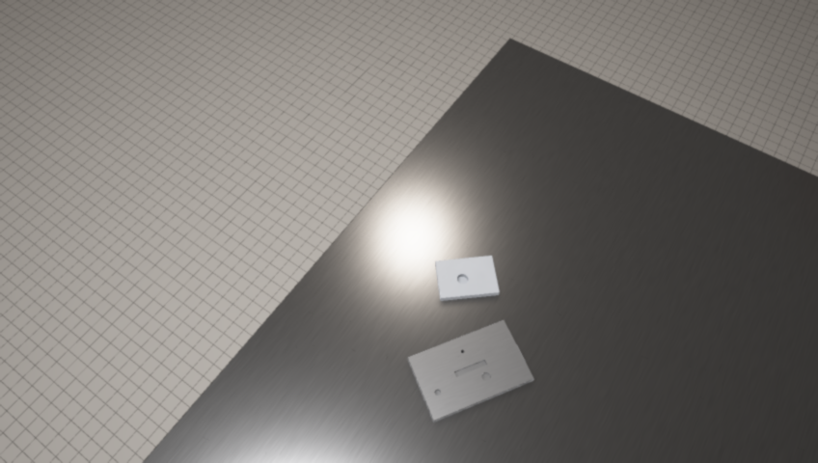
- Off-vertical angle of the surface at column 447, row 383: 90°
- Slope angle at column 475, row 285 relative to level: 0°
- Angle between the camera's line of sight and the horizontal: 60°
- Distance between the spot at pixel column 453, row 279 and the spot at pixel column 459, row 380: 5.8 inches
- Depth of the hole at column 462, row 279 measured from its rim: 0.4 inches
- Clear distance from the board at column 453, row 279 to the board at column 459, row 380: 1.6 inches
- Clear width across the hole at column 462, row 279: 0.6 inches
